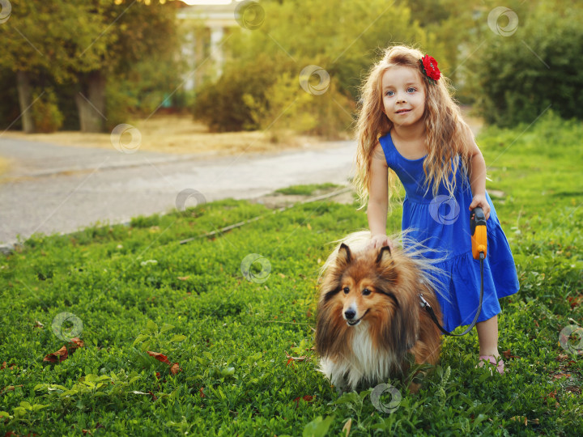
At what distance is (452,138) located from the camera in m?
3.05

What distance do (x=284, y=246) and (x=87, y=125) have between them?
18.8 m

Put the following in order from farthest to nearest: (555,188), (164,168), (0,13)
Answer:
(164,168) → (0,13) → (555,188)

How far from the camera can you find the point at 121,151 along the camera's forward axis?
53.0ft

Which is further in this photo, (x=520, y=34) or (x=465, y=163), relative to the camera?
(x=520, y=34)

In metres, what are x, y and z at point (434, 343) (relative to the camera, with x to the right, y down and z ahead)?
(0.83, 0.73, 2.90)

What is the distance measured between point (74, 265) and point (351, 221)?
3.37 meters

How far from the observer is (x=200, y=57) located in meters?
28.9

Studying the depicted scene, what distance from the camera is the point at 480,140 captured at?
16743mm

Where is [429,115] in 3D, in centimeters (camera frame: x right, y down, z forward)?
(85, -63, 305)

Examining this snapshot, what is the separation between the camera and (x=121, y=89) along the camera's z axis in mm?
25123

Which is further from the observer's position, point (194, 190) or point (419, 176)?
point (194, 190)

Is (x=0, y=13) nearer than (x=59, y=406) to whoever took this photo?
No

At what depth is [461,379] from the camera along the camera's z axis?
293 cm

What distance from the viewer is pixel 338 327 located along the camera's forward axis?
8.73 ft

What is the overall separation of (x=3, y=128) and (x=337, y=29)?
15790 mm

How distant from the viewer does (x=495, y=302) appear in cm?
308

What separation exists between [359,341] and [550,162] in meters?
11.2

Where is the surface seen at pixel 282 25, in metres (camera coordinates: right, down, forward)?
(-0.42, -8.86, 22.92)

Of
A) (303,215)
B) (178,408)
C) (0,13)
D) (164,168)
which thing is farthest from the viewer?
(164,168)

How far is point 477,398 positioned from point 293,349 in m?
1.21

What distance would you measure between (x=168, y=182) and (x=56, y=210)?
2.98 meters

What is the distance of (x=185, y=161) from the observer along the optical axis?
14.2 metres
